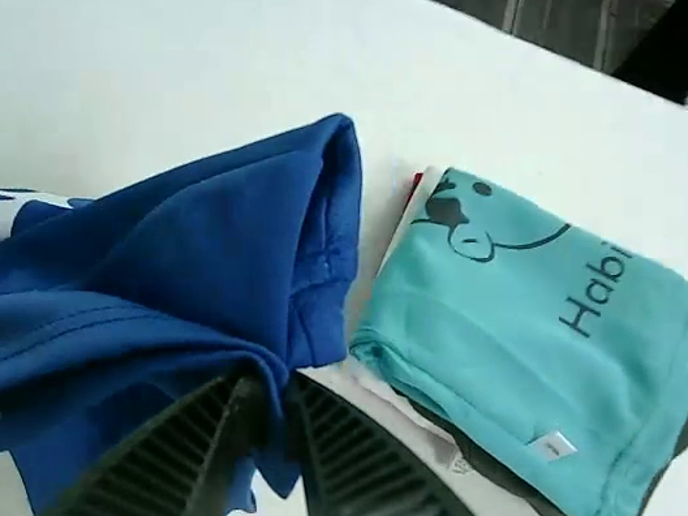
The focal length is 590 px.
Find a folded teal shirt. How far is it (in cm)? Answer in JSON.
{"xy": [523, 340], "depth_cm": 28.5}
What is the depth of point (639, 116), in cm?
42.7
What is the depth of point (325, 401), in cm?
12.0
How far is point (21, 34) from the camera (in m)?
0.358
